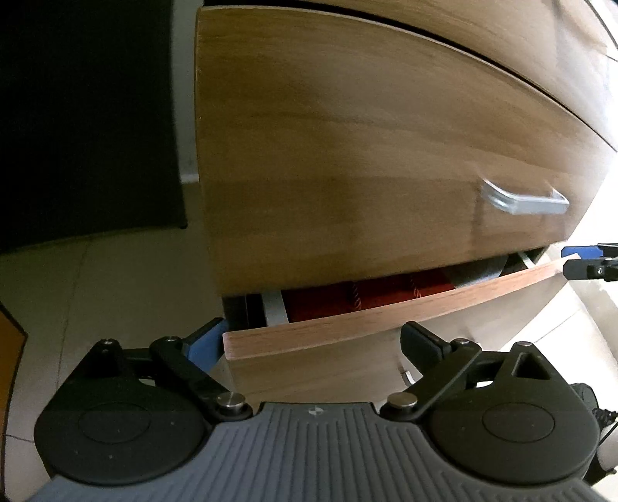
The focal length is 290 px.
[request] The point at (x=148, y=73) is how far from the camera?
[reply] About 38.8 cm
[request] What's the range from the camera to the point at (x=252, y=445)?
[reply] About 4.9 cm
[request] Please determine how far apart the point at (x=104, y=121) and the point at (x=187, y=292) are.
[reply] About 38.8 cm
